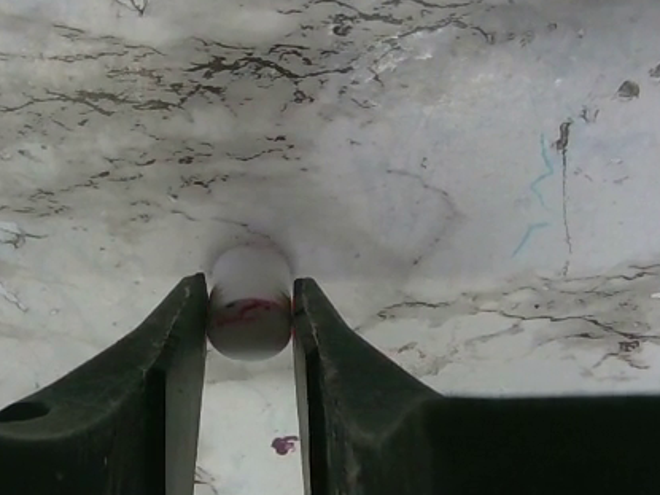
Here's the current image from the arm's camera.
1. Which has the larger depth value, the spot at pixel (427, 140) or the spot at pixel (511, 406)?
the spot at pixel (427, 140)
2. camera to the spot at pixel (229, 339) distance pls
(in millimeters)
142 mm
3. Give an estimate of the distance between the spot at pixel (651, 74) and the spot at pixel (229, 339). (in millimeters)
109 mm
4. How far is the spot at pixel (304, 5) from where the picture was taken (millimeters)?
122 mm
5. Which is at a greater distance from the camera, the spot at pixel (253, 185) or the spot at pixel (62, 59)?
the spot at pixel (253, 185)
